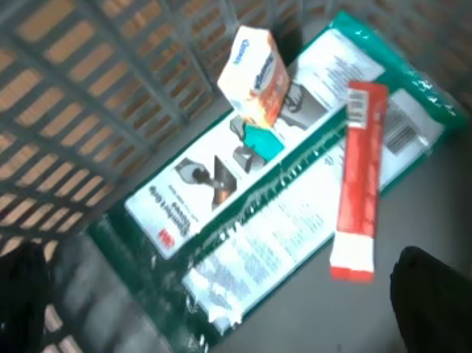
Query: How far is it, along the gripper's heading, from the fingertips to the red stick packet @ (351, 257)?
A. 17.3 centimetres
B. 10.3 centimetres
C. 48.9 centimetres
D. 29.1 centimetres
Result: A. 17.3 centimetres
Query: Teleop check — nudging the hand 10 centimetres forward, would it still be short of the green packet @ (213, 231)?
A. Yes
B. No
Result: A. Yes
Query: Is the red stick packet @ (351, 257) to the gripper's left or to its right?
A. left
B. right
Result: B. right
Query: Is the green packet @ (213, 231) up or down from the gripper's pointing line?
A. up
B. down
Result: B. down
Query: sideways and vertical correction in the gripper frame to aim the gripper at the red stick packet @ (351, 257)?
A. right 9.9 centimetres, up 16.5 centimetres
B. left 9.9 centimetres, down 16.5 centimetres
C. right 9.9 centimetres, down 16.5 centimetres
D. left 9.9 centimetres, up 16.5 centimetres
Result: C. right 9.9 centimetres, down 16.5 centimetres
